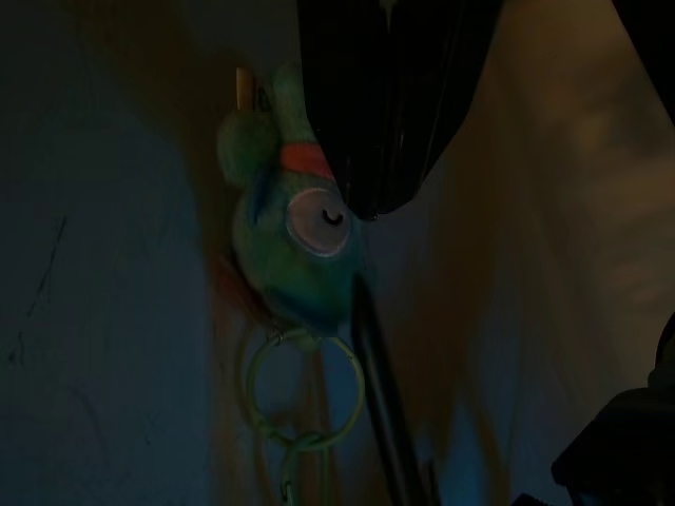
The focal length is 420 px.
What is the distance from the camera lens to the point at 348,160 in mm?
85

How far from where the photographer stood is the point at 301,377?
6.36 inches

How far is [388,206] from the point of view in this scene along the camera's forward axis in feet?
0.306

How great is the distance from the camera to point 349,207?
98 millimetres

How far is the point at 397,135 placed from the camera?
0.079 m

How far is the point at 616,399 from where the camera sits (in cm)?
16.8

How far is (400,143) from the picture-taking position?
80mm

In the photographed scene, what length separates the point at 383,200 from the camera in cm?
9.1
